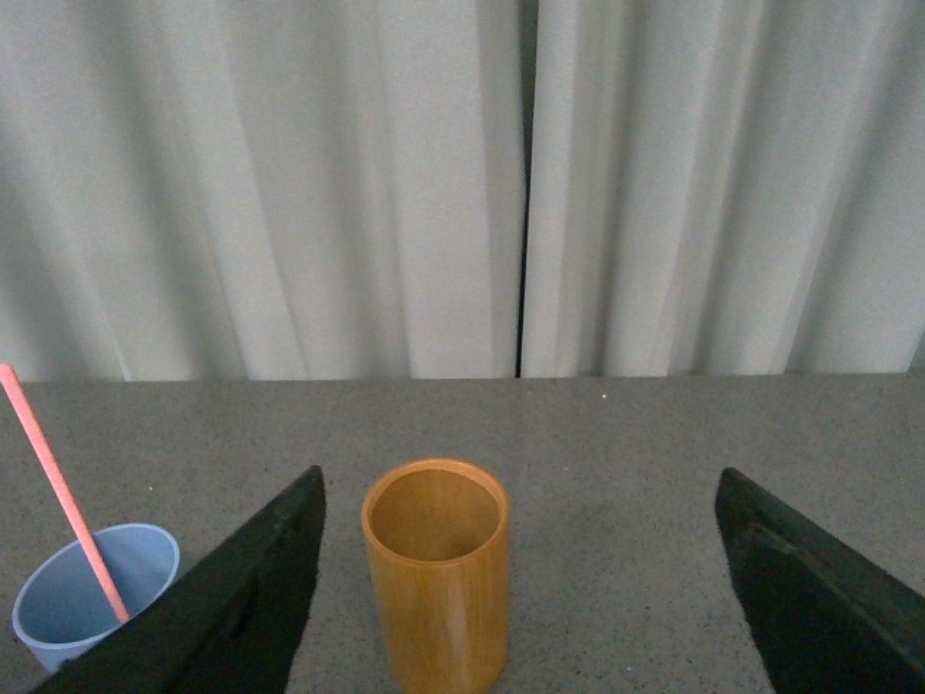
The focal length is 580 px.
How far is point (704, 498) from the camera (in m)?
0.488
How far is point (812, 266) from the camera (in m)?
0.595
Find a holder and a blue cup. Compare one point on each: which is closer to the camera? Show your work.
Holder: pixel (435, 571), depth ≈ 28.4 cm
Blue cup: pixel (91, 586), depth ≈ 34.1 cm
Compare the depths: 28.4 < 34.1
Answer: holder
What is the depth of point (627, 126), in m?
0.560
